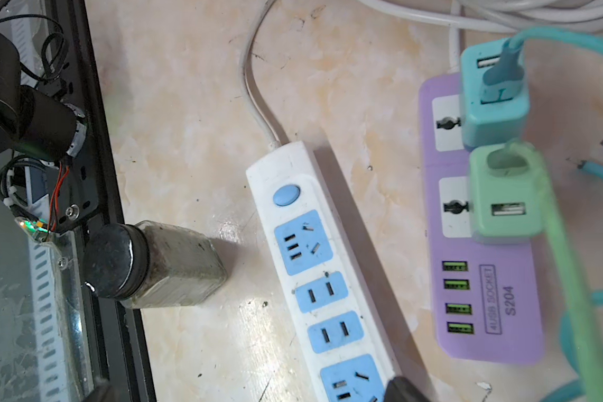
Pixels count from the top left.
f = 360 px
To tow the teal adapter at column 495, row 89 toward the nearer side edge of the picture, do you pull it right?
Yes.
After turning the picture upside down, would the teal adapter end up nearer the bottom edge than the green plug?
Yes.
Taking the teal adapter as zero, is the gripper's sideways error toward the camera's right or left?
Left.
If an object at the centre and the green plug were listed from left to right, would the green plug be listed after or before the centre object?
After.
